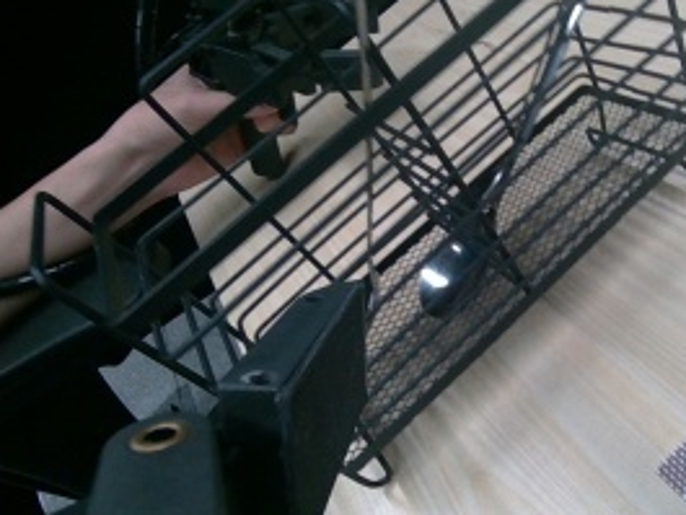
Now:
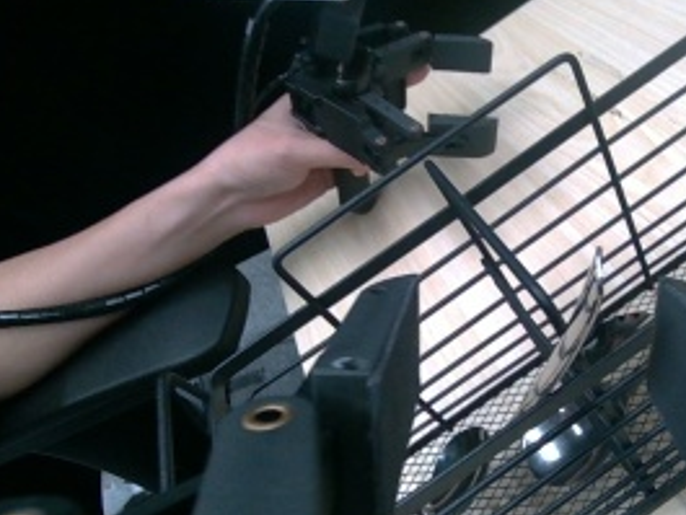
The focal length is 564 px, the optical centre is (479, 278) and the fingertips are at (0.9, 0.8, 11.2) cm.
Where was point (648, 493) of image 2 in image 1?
[528, 290]
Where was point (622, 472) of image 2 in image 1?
[503, 281]
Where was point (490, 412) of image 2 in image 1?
[387, 277]
